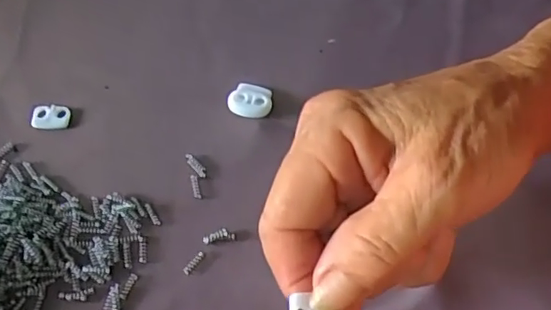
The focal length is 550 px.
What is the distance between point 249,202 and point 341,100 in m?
0.097

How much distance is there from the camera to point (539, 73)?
189 millimetres

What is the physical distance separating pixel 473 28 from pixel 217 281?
7.75 inches

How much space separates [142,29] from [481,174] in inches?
8.38

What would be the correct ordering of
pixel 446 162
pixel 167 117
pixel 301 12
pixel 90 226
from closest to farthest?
pixel 446 162 → pixel 90 226 → pixel 167 117 → pixel 301 12

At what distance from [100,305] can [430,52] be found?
0.692 feet

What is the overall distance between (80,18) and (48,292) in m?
0.153

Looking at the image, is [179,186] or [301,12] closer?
[179,186]

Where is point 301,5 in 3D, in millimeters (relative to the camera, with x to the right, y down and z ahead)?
(15, -86, 317)

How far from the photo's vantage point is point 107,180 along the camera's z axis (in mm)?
268

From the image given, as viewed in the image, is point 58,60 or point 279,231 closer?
point 279,231

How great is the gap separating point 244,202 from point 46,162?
9.9 centimetres

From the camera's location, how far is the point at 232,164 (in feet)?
0.892

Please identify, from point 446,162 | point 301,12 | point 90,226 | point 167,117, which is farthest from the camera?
point 301,12

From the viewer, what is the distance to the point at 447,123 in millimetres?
172

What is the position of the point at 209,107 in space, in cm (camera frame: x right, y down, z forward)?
(-3.4, -2.5, 28.8)

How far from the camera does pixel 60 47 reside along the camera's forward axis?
300 millimetres

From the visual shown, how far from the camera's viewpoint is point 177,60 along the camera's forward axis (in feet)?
0.990

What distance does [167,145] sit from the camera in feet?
0.907

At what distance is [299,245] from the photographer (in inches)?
7.09

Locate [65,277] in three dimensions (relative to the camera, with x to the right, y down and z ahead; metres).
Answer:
(-0.093, 0.054, 0.245)

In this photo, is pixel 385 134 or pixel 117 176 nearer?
pixel 385 134

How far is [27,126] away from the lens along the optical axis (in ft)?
0.918
